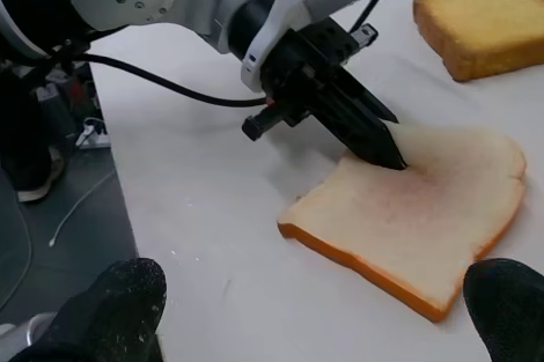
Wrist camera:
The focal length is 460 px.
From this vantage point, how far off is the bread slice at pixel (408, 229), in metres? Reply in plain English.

The bread slice at pixel (408, 229) sits 0.245 m from the camera.

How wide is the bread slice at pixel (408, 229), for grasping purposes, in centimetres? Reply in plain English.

Side to side, the width of the bread slice at pixel (408, 229) is about 10.1 cm.

